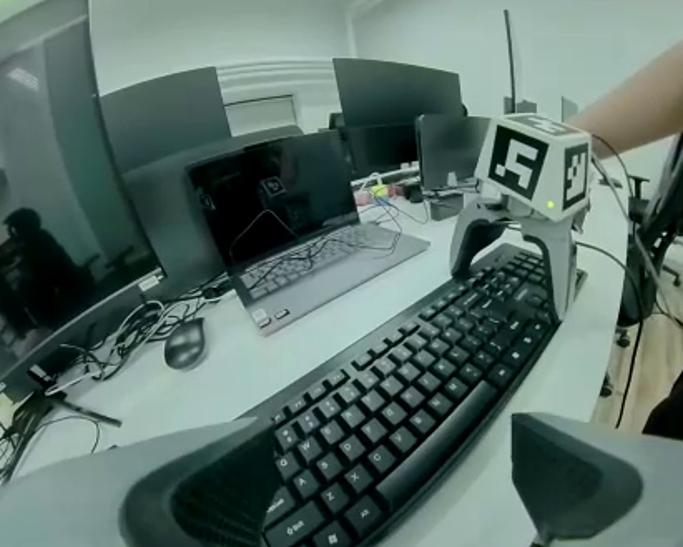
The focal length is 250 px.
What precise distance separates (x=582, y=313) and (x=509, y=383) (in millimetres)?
156

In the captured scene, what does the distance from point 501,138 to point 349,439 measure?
26.0 centimetres

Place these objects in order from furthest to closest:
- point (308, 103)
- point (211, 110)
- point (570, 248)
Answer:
point (308, 103)
point (211, 110)
point (570, 248)

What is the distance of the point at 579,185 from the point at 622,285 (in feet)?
0.76

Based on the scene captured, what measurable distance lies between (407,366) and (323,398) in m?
0.07

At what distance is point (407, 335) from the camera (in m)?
0.23

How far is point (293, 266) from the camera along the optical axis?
1.484 feet

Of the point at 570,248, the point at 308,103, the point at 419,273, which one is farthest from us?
the point at 308,103

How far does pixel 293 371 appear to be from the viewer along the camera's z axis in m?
0.25

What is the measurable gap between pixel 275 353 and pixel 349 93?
0.78 metres

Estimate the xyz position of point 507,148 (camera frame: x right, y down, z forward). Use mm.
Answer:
(129, -106, 165)

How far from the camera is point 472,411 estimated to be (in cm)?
14.6

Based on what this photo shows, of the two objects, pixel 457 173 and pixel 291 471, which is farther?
pixel 457 173

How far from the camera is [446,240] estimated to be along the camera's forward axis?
44.2 centimetres

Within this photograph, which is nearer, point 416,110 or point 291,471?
point 291,471

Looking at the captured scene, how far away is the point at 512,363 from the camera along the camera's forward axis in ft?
0.55

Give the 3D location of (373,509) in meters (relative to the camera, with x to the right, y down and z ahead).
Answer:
(0.011, 0.137, 0.110)

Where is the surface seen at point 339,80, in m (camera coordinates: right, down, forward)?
(-0.029, -0.586, 0.681)

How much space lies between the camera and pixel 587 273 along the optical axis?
0.24 metres

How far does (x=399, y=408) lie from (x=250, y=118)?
12.068 feet

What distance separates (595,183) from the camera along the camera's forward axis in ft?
2.31

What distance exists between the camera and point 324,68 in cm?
293.4

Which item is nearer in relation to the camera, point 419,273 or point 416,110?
point 419,273
